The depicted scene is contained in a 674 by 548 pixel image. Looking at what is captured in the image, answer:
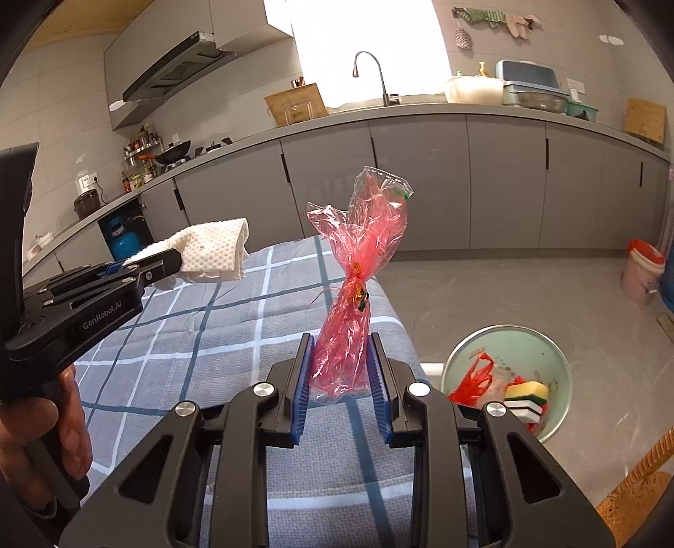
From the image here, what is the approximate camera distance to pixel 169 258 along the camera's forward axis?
0.16 metres

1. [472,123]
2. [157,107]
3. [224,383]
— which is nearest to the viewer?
[224,383]

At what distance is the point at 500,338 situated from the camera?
0.38 m

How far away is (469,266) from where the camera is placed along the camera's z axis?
46.61 inches

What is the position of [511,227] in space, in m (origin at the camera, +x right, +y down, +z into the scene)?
(0.847, -0.241, 1.047)

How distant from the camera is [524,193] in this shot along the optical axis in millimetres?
936

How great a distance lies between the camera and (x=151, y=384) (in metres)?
0.28

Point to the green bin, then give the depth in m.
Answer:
(518,354), 0.375 m

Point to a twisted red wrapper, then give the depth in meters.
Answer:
(358, 287), 0.132 meters

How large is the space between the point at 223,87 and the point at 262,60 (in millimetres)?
373

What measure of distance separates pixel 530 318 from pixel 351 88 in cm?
158.8

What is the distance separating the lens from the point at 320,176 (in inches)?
45.61

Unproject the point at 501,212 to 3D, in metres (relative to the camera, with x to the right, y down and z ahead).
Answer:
(0.773, -0.305, 1.026)

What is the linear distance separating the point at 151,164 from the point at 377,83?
6.934 feet

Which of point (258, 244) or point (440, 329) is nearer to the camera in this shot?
point (440, 329)

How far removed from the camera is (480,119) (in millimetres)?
822

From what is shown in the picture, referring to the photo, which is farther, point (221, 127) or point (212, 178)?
point (221, 127)

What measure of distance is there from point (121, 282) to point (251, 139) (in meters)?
1.26

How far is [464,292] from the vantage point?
104.8 cm
